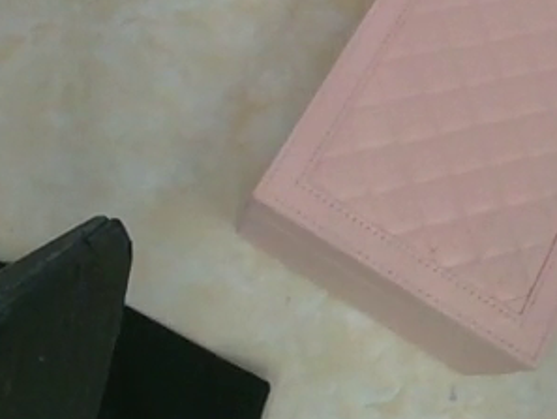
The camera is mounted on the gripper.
- the spot at (482,14) z distance from camera: 17.8 inches
- the spot at (60,290) depth value: 4.7 inches
- 3D distance between the spot at (402,337) and the spot at (482,14): 8.1 inches
- camera-to-spot at (527,156) distance: 17.1 inches
- point-to-point distance the spot at (527,156)–the spot at (60,290): 14.2 inches
